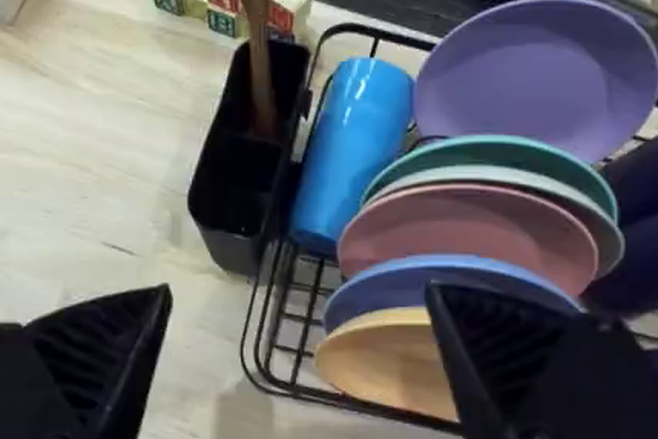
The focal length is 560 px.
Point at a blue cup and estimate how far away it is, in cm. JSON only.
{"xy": [367, 108], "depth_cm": 43.5}
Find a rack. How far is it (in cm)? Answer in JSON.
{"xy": [299, 277], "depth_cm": 48.0}
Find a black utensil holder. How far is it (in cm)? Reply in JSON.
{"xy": [244, 180], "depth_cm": 46.9}
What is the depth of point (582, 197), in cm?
32.5
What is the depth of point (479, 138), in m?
0.345
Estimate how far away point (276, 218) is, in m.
0.432
